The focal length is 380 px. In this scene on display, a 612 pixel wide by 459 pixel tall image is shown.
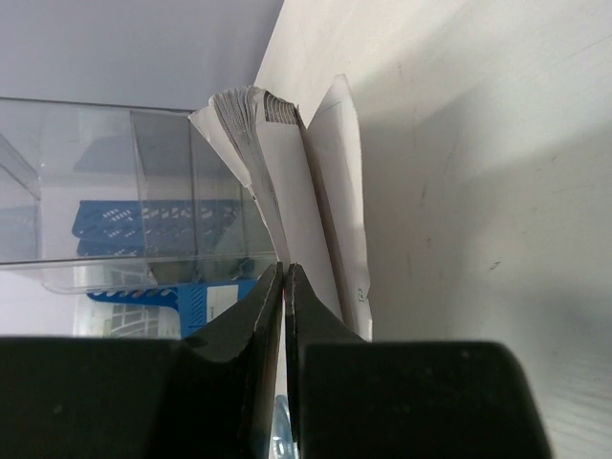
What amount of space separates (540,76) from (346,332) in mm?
125

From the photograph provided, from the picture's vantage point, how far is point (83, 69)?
0.535 m

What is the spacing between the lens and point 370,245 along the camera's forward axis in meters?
0.262

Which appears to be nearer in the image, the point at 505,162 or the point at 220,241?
the point at 505,162

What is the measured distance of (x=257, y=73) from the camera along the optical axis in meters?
0.585

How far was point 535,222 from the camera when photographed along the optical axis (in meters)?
0.141

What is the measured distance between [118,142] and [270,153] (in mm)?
339

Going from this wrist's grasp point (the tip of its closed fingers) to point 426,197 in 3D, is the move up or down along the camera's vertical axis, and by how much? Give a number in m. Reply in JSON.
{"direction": "up", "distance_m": 0.037}

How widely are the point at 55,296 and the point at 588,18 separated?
115.0cm

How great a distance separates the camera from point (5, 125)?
0.406m

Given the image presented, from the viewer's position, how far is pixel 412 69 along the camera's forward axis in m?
0.213

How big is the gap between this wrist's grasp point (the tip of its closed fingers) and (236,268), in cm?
29.2

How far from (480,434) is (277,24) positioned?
53.3 cm

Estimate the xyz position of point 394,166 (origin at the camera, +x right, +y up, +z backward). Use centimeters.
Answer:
(5.5, 4.2, -23.2)

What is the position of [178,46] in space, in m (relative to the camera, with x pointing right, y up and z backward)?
(-0.175, 0.257, -0.506)

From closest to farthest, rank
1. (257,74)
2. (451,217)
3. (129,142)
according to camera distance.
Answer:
(451,217)
(129,142)
(257,74)

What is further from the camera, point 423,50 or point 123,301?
point 123,301

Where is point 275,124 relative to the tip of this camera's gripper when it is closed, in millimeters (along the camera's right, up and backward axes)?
(-7, 64, -11)

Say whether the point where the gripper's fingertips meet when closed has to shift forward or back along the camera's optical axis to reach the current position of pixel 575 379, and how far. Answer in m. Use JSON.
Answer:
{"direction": "back", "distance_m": 0.022}

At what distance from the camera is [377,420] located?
3.0 cm

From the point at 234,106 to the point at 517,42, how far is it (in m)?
0.116

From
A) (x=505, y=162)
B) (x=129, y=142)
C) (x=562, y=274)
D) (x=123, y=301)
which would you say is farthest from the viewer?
(x=123, y=301)

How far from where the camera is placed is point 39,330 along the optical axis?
36.95 inches

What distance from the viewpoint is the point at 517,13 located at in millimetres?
147

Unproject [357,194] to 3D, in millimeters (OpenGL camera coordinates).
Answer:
(18, 15, -135)

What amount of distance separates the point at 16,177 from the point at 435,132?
0.433 metres

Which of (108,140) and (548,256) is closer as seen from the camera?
(548,256)
